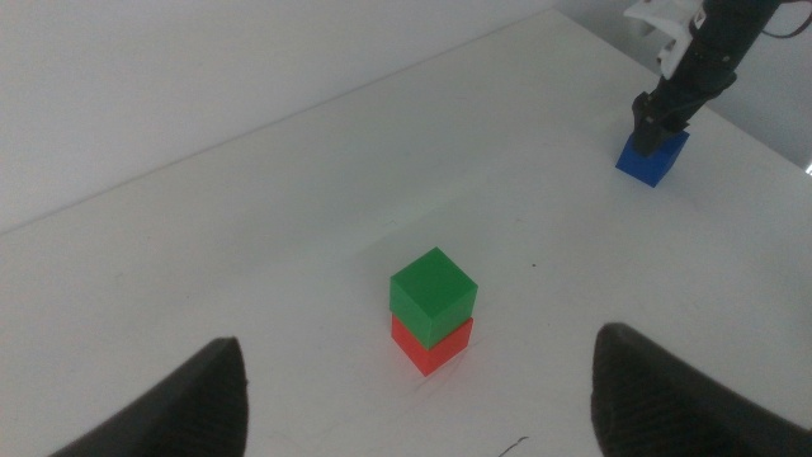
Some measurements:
(1) Where does the red cube at pixel 435,352 sit laterally compared with the fingertips in cm? No need to be exact. Digits only. Positive means right.
Solution: +2
